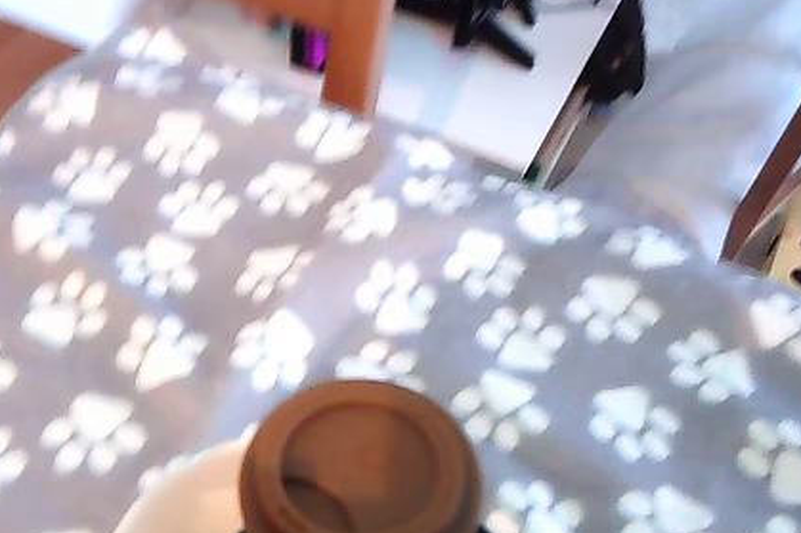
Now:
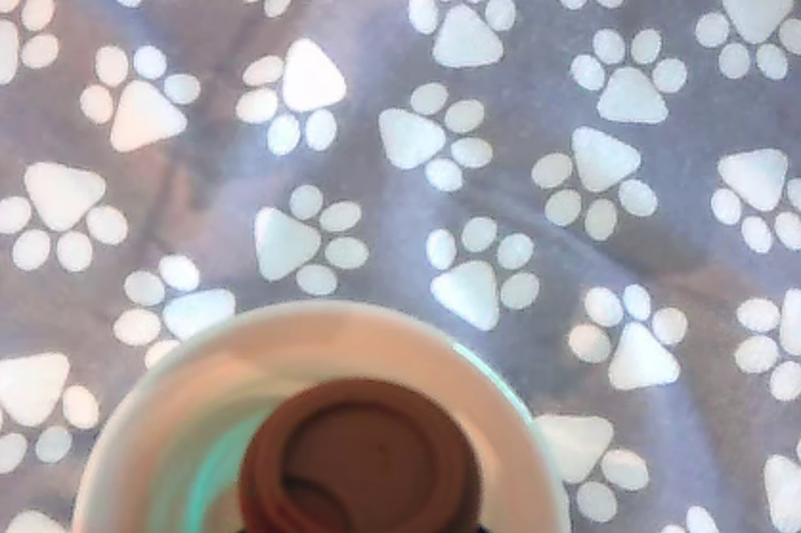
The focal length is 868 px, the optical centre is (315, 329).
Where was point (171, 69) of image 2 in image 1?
[184, 332]
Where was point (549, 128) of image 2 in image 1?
[463, 373]
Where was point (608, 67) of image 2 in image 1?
[505, 333]
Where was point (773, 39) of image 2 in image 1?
[626, 314]
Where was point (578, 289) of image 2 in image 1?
[492, 484]
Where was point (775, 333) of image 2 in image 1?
[651, 518]
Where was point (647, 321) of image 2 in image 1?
[549, 509]
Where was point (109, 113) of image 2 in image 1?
[137, 363]
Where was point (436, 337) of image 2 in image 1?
hidden
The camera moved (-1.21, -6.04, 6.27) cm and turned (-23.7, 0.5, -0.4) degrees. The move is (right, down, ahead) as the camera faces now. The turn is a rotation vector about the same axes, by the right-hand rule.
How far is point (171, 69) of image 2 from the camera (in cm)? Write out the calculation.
Same point in image 1: (184, 332)
Lens distortion: small
With the camera's turn undone = (184, 332) rotated by (23.7, -0.5, 0.4) degrees = (165, -50)
Disparity in y = -50 − 69 = -119 px
Pixels from centre = -50 − 329 = -379 px
Depth = (focal length × move down − pixels from centre × move ahead) / disparity = (868 × (-6.04) − (-379) × 6.27) / (-119) = (-5242.72 − (-2376.33)) / (-119) = -2866.39 / (-119) = 24.1 cm
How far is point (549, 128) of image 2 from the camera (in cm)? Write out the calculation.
Same point in image 1: (463, 373)
Lens distortion: small
With the camera's turn undone = (463, 373) rotated by (23.7, -0.5, 0.4) degrees = (466, 1)
Disparity in y = 1 − 128 = -127 px
Pixels from centre = 1 − 329 = -328 px
Depth = (focal length × move down − pixels from centre × move ahead) / disparity = (868 × (-6.04) − (-328) × 6.27) / (-127) = (-5242.72 − (-2056.56)) / (-127) = -3186.16 / (-127) = 25.1 cm
